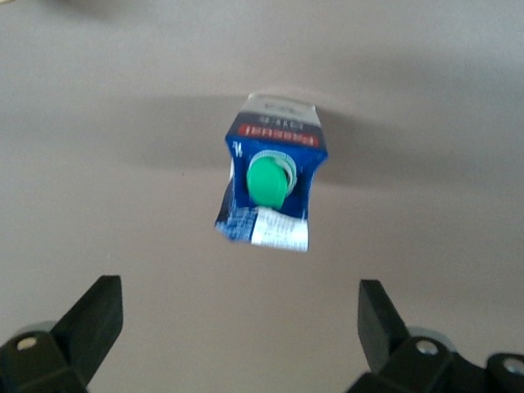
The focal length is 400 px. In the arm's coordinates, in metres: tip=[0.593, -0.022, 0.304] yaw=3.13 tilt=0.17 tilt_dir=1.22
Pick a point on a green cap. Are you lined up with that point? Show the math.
Green cap: pixel (267, 183)
Going straight down, the gripper lands at: (258, 206)
Offset right in the image ≈ 0.007 m
Offset up in the image ≈ 0.016 m
Image right, in the arm's axes = (cos(yaw), sin(yaw)) = (cos(3.13), sin(3.13)) = (-1.000, 0.012)
Image up, in the arm's axes = (-sin(yaw), cos(yaw)) = (-0.012, -1.000)
Move = offset right * image right + offset up * image up = 0.007 * (-1.000, 0.012) + 0.016 * (-0.012, -1.000) = (-0.007, -0.016) m
Goal = tip + move = (0.593, -0.022) + (-0.007, -0.016) = (0.586, -0.038) m
Length of the move = sqrt((-0.007)^2 + (-0.016)^2) = 0.017 m
Lined up (within 0.02 m)? 0.017 < 0.02, so yes
